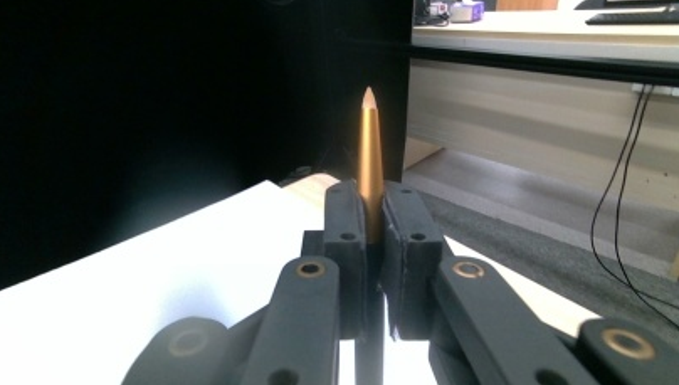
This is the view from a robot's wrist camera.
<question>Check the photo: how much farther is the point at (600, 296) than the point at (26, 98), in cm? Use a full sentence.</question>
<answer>Along the optical axis, the point at (600, 296) is offset behind the point at (26, 98) by 30.0 cm.</answer>
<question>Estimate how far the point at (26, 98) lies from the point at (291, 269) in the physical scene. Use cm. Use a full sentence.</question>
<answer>The vector from the point at (291, 269) to the point at (26, 98) has a length of 111.5 cm.</answer>
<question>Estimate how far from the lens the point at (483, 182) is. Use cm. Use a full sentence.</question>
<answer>From where the picture was taken, the point at (483, 182) is about 176.7 cm away.</answer>
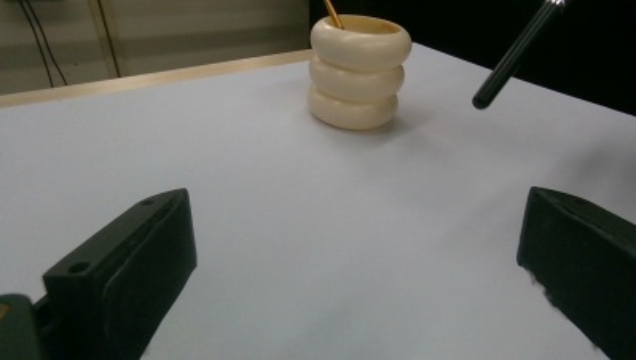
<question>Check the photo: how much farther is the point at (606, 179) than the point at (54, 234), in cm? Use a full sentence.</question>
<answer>Along the optical axis, the point at (606, 179) is offset behind the point at (54, 234) by 11.3 cm.</answer>
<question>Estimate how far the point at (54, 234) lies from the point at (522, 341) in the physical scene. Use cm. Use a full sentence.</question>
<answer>The vector from the point at (522, 341) to the point at (54, 234) has a length of 28.8 cm.</answer>
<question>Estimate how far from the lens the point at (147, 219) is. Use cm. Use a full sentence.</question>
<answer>From where the picture was taken, the point at (147, 219) is about 7.2 cm away.</answer>
